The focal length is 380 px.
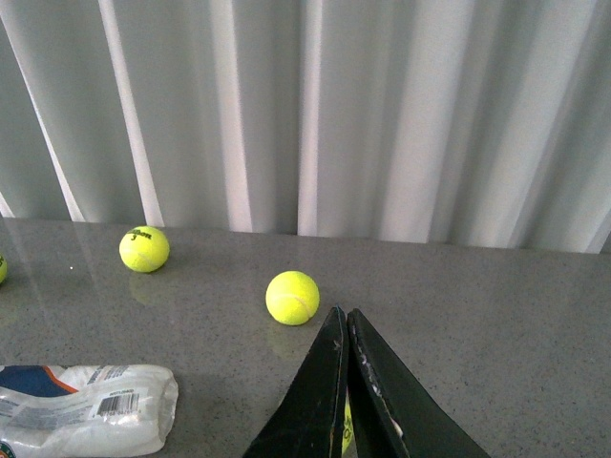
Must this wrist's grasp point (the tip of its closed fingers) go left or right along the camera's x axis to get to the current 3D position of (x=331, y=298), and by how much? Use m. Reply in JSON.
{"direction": "right", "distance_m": 0.029}

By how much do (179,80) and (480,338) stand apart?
1.858ft

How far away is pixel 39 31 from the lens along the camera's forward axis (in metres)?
0.53

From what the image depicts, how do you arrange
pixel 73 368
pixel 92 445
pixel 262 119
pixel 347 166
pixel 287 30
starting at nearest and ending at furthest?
pixel 92 445
pixel 73 368
pixel 287 30
pixel 262 119
pixel 347 166

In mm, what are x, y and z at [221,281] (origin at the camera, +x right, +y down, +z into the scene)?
(-126, 70, 565)

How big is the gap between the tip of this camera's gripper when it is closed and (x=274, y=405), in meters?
0.33

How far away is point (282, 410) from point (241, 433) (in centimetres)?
34.3

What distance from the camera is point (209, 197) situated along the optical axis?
702 mm

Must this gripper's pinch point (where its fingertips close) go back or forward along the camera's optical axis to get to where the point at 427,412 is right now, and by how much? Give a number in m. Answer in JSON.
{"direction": "back", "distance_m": 0.036}

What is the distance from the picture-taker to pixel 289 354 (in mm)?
449

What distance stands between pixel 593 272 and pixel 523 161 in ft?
0.73

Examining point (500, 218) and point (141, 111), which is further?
point (500, 218)

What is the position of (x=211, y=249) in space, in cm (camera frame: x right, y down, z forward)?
(-15.9, 2.7, 63.9)

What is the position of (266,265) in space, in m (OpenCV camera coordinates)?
(-0.062, 0.051, 0.604)

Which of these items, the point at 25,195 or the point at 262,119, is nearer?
the point at 262,119

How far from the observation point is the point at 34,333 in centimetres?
46.6

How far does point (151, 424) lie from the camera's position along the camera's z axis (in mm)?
317

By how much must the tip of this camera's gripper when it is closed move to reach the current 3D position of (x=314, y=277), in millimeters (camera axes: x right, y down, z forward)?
(5, 44, 483)

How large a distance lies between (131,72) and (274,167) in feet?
0.82

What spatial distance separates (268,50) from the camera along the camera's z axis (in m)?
0.54

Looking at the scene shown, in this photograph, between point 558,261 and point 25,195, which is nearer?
point 558,261

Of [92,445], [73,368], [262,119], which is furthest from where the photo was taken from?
[262,119]

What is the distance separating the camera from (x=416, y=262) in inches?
24.73

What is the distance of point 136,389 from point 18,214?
568 millimetres

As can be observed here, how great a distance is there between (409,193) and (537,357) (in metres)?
0.31

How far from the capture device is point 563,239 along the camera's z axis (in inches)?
27.24

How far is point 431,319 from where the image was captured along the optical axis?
0.51m
